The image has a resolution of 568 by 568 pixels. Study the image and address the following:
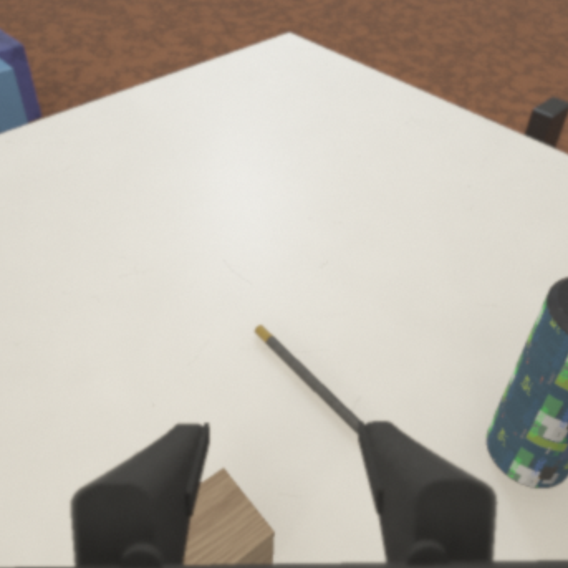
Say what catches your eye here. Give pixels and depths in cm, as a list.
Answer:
- pen (307, 376): 42.5 cm
- block (227, 525): 31.4 cm

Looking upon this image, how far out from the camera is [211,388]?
0.426 metres

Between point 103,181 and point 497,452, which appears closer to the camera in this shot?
point 497,452

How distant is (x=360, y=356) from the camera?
1.473 feet

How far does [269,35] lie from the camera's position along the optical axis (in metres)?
2.723

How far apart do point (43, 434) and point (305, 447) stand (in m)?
0.165

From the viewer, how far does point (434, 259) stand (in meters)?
0.528

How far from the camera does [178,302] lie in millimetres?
483

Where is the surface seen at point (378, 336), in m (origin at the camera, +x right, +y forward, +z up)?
(0.070, 0.463, -0.039)

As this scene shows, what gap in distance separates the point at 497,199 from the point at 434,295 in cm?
15.8

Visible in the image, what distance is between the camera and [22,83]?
6.638 feet

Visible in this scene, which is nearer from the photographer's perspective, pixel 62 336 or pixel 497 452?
pixel 497 452

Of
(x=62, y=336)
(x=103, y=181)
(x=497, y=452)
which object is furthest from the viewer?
(x=103, y=181)

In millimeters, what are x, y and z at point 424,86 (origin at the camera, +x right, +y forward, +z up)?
(558, 2408, 779)

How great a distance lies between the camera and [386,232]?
551 millimetres

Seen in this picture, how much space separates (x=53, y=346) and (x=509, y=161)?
478 mm

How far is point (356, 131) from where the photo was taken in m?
0.676

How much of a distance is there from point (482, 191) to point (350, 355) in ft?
0.837
